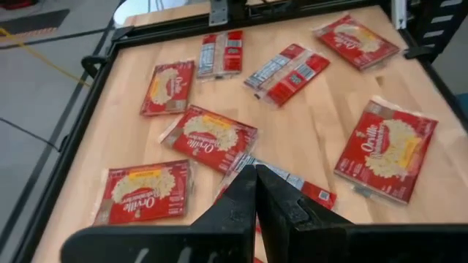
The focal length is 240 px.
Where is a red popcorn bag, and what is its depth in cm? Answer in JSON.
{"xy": [381, 160], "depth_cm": 36.5}
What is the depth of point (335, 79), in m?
0.488
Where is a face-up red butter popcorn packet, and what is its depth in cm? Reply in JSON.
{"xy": [147, 189], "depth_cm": 40.5}
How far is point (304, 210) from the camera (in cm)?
6.3
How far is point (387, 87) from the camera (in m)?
0.456
